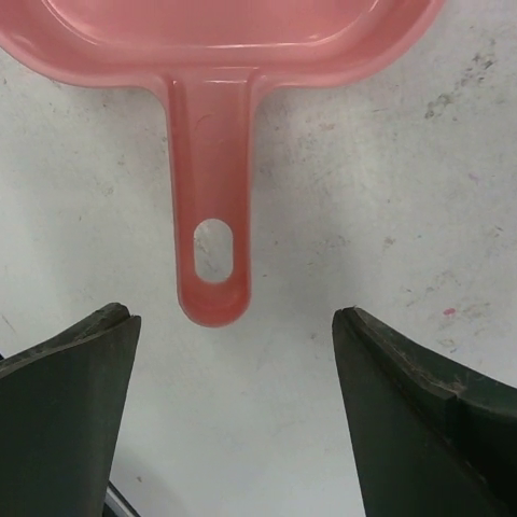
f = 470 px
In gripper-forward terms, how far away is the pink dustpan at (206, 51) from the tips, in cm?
7.6 cm.
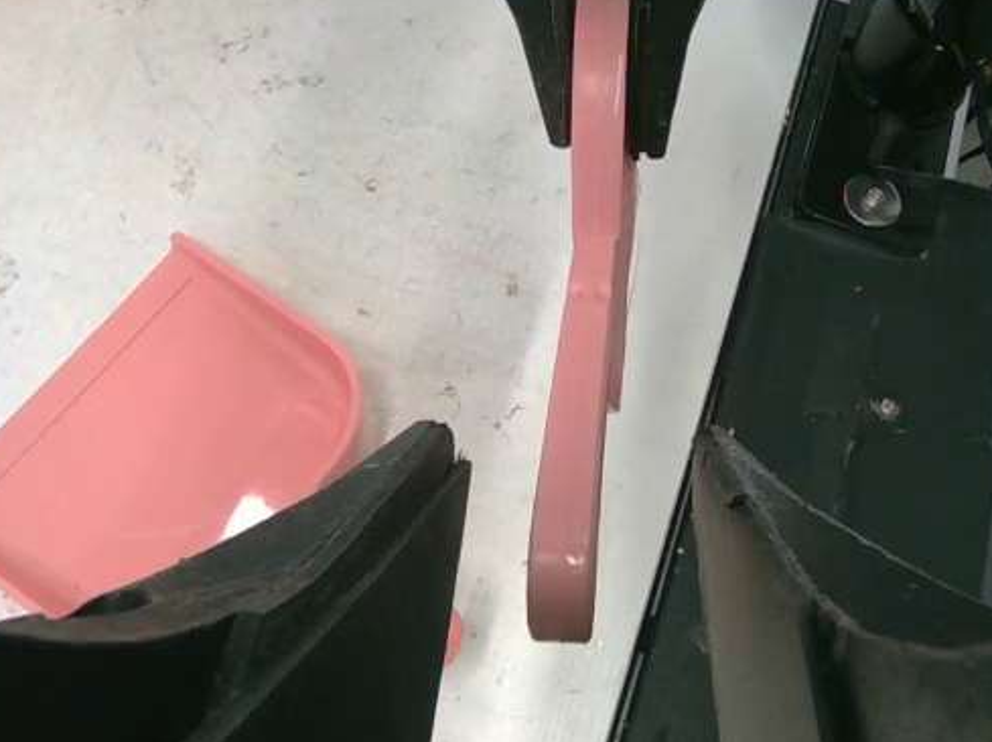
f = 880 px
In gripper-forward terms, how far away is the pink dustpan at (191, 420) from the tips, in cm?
11.6 cm.
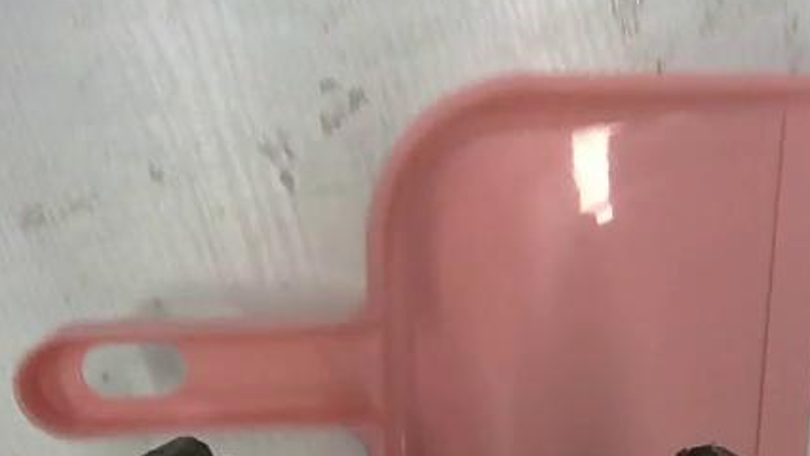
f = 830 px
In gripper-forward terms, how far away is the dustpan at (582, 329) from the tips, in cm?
7.0 cm.
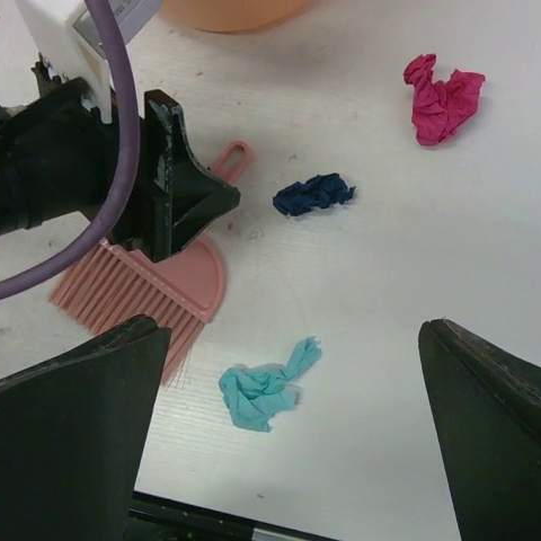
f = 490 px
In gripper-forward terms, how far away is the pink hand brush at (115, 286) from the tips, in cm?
15.8 cm.
